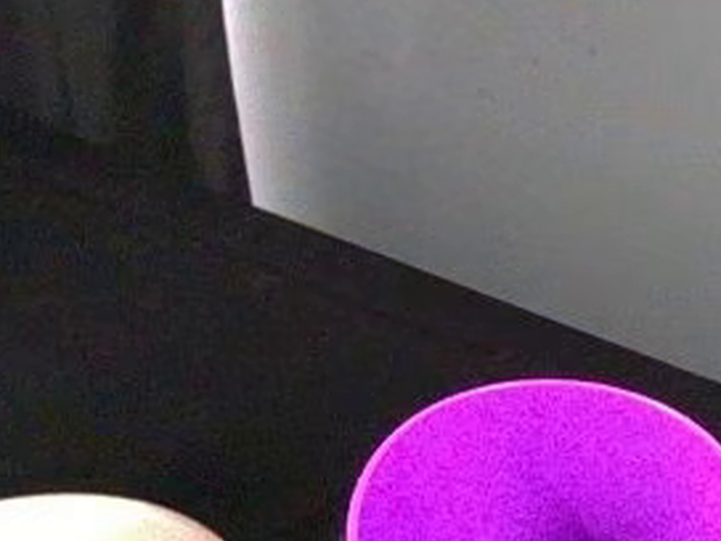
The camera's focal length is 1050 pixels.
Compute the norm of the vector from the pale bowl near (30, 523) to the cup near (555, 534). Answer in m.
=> Approx. 0.186 m.
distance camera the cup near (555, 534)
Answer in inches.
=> Approx. 6.6 in.
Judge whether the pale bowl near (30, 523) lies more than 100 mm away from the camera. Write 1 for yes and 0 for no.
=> 1
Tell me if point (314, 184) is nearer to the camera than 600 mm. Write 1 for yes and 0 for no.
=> 0
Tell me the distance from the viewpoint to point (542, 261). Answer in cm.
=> Approx. 90.1 cm.
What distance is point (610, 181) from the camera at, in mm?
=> Approx. 816 mm.
